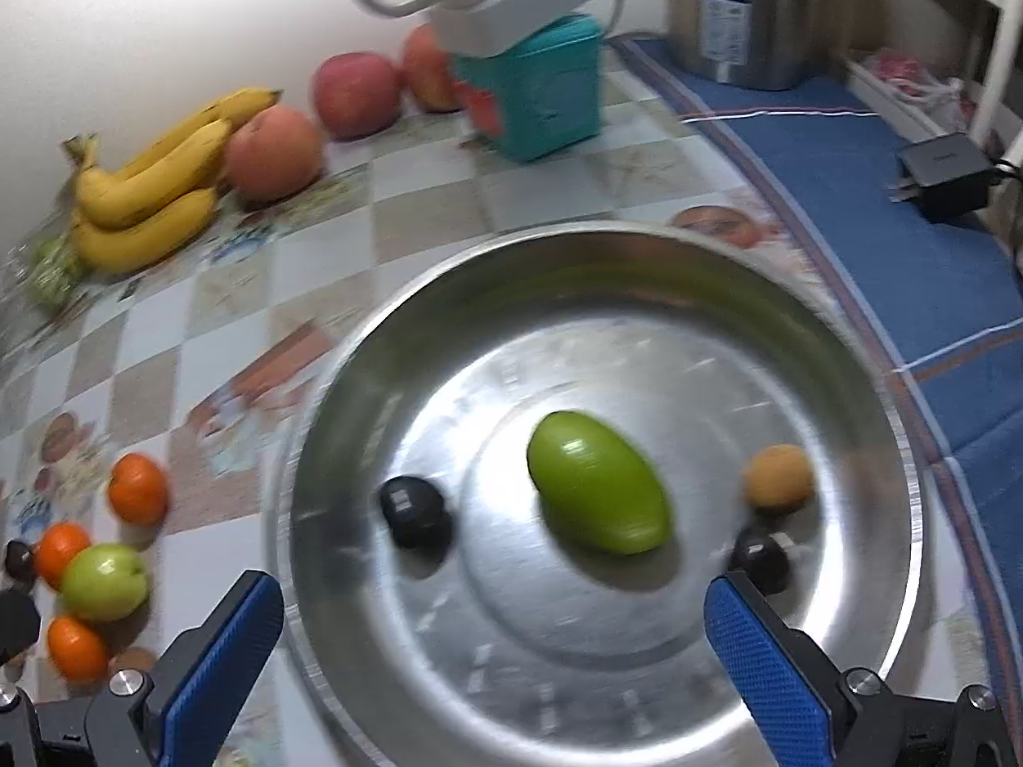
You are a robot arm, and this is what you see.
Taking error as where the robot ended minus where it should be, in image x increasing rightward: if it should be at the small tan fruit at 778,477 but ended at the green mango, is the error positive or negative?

negative

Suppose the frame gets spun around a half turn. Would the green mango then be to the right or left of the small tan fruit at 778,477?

right

